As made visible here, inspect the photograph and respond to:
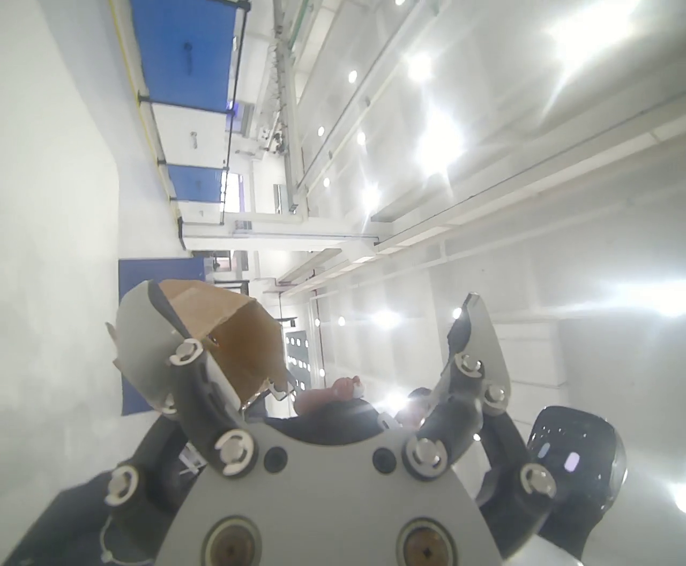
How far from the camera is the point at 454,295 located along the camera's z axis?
611.7 cm

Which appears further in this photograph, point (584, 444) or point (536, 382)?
point (536, 382)

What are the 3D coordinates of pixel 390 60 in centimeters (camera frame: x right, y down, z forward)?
(124.7, -479.3, 529.5)

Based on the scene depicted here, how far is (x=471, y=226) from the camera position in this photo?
5781mm

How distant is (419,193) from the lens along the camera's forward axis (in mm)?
6525

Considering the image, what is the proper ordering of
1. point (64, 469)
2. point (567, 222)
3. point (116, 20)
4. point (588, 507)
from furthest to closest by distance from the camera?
point (567, 222) → point (116, 20) → point (588, 507) → point (64, 469)

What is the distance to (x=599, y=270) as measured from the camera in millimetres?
3740

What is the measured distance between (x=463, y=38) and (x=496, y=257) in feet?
13.421

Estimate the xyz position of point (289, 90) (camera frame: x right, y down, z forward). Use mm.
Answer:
(-1239, -5522, 7157)

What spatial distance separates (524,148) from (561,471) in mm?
5638

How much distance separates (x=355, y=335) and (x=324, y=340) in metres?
1.795

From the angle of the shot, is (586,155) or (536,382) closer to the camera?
(586,155)

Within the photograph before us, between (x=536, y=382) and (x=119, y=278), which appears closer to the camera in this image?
(x=119, y=278)

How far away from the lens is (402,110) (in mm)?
5927

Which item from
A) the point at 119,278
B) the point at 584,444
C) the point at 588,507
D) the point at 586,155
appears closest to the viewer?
the point at 588,507

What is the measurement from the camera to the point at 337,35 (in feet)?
21.571

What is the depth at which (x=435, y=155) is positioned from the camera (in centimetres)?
560.6

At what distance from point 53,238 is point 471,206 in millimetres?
5916

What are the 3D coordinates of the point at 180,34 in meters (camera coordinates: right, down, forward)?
(-1.550, -2.532, 2.398)

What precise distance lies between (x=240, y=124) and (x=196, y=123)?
499.6cm

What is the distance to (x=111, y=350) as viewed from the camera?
1.731 feet

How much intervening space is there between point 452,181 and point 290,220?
172.01 inches

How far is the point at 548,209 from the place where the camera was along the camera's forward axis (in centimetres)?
436.9
